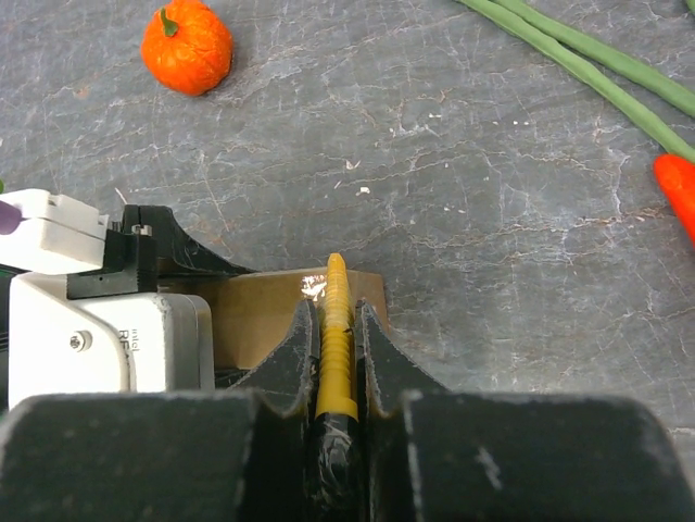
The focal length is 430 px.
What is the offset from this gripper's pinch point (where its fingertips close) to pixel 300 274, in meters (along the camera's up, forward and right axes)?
(0.011, 0.074, -0.022)

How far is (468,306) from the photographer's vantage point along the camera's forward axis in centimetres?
28.6

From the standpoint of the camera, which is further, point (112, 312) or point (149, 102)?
point (149, 102)

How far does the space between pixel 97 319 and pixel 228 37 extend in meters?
0.34

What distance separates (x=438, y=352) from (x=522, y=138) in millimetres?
160

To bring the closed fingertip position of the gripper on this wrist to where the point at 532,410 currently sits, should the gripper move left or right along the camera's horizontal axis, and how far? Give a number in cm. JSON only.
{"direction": "right", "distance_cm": 1.7}

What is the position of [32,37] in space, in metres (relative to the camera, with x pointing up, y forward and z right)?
(0.268, 0.503, -0.375)

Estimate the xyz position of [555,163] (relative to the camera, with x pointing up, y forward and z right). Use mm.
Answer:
(66, 285, 142)

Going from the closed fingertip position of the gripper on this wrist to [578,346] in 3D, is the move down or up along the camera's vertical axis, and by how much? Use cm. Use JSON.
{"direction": "down", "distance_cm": 3.4}

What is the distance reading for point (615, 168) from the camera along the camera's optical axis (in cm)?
27.2

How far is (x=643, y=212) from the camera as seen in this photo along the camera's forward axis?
0.26m

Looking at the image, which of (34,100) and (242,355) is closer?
(242,355)

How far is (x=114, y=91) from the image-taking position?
439 mm

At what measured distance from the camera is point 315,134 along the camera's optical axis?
349 millimetres

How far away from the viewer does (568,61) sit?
0.932ft

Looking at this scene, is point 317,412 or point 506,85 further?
point 506,85

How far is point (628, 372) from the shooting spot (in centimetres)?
25.0

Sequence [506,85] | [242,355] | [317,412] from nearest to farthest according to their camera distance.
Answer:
[317,412]
[242,355]
[506,85]

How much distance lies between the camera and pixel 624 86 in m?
0.28

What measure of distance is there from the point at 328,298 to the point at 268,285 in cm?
8.7

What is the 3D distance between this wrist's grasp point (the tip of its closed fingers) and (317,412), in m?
0.06

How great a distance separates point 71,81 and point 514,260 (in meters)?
0.50

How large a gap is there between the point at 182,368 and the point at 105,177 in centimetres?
38.0

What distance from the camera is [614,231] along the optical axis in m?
0.27

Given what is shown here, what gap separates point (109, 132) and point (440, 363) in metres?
0.39

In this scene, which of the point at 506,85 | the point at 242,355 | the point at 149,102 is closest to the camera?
the point at 242,355

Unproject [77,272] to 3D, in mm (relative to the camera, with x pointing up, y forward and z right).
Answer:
(-3, 111, -71)
